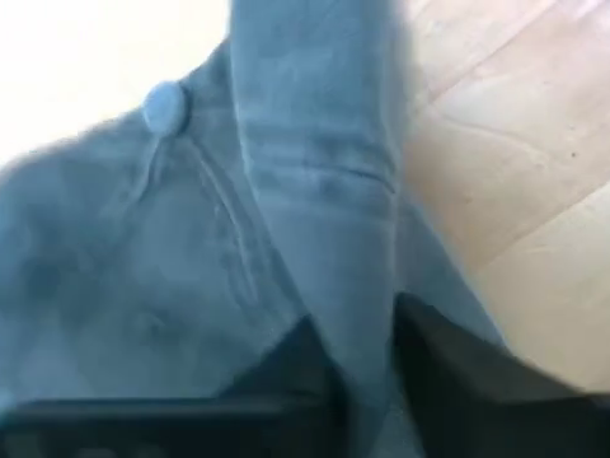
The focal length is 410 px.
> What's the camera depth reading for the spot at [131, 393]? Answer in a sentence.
The spot at [131, 393] appears at a camera distance of 0.165m.
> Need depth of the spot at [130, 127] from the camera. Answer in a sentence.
In camera coordinates, the spot at [130, 127] has a depth of 0.156m.
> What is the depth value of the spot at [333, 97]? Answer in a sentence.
Measured from the camera, the spot at [333, 97] is 0.122m away.
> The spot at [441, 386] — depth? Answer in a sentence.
The distance between the camera and the spot at [441, 386] comes out to 0.067m.
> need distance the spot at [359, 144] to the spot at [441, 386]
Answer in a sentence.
Measured point to point, the spot at [359, 144] and the spot at [441, 386] are 0.074m apart.
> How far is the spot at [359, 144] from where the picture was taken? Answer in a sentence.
Measured from the camera, the spot at [359, 144] is 0.120m away.
